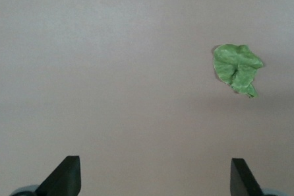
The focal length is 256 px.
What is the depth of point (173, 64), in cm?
60.4
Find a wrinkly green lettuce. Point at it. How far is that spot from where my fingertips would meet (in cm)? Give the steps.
Where the fingertips would meet: at (156, 170), depth ≈ 16.4 cm
Wrinkly green lettuce: at (237, 68), depth ≈ 58.8 cm
Forward = object depth - fingertip depth = 58.8 - 16.4 = 42.4 cm
Right of the fingertips ≈ 16.1 cm
Down from the fingertips ≈ -7.6 cm
Total distance = √(forward² + right² + down²) = √(42.4² + 16.1² + (-7.6)²) = 46.0 cm
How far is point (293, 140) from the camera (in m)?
0.62
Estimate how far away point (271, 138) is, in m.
0.62
